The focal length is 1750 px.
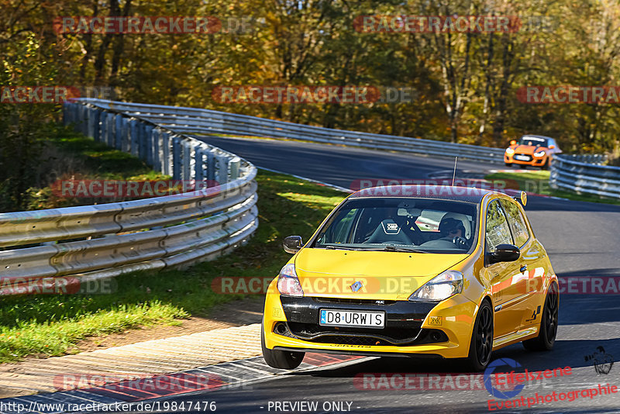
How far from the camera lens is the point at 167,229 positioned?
71.4 ft

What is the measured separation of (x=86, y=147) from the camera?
4828 centimetres

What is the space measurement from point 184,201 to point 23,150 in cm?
1099

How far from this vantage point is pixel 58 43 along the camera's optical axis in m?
56.5

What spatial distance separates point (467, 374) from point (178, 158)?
2518 centimetres

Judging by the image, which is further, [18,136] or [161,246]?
[18,136]

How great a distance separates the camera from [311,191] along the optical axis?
39781 mm

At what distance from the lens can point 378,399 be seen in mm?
12242

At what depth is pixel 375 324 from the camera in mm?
13391

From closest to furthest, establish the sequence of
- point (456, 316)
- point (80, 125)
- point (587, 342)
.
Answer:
1. point (456, 316)
2. point (587, 342)
3. point (80, 125)

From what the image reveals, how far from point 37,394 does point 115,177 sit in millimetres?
28142

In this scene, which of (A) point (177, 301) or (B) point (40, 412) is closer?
(B) point (40, 412)

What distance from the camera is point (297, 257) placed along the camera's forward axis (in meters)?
15.2

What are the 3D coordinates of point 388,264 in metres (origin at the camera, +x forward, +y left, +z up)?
(14.15, -0.64, -0.47)

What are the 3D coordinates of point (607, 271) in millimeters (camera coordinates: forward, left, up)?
(27437, -4669, -1017)

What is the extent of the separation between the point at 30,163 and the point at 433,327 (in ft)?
70.3

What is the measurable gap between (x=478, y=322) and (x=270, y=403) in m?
2.61

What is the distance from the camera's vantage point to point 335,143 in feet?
260

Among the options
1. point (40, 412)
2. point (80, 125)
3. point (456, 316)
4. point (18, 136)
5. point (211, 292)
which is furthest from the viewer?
point (80, 125)

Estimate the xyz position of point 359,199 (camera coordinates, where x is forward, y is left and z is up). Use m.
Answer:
(16.55, -0.47, 0.07)

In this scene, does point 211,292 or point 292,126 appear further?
point 292,126

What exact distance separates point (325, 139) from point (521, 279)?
6267 cm

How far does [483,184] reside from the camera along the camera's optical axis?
5206cm
